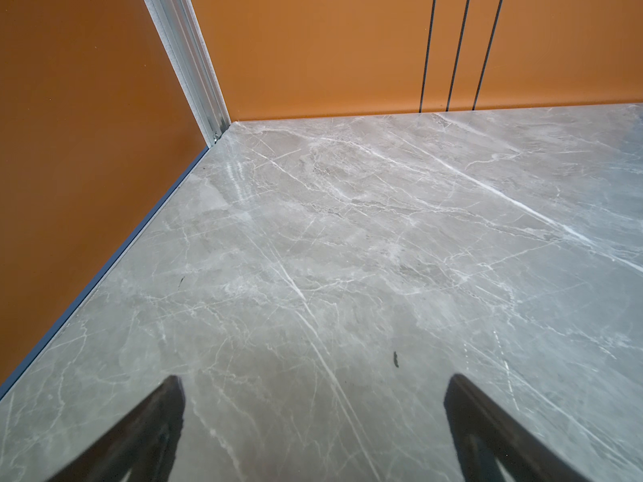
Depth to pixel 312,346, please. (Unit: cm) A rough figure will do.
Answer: about 18 cm
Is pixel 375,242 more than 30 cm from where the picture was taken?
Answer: no
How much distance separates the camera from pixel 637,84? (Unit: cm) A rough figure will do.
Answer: about 34 cm
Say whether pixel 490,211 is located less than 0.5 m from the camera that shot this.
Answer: yes
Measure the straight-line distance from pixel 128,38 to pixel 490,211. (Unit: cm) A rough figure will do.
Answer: about 44 cm
